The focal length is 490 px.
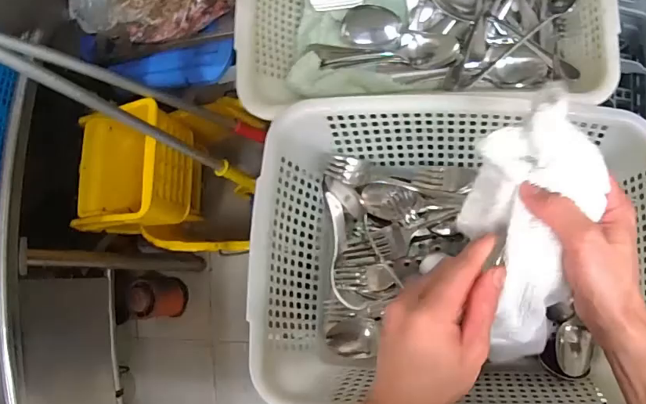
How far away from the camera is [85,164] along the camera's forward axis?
3.229 ft

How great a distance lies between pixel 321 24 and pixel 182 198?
0.592 m

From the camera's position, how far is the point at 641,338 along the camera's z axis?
0.891 ft

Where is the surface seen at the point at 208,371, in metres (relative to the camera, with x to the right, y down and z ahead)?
(-0.399, 0.534, 1.510)

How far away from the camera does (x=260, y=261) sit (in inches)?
17.60

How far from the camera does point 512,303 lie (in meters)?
0.350

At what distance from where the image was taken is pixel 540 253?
32.1 centimetres

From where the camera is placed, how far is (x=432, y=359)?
28.6 cm

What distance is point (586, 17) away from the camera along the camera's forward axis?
447 millimetres

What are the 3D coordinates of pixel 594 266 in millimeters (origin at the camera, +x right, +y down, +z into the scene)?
(179, 39, 284)

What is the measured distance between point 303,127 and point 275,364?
231 mm

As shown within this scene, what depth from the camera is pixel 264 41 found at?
1.783ft

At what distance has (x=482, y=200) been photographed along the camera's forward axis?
35.8cm

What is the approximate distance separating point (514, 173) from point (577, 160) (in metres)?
0.048

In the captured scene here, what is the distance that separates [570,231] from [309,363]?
0.305 meters

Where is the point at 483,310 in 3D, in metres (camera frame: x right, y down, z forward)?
(0.108, 0.073, 0.310)
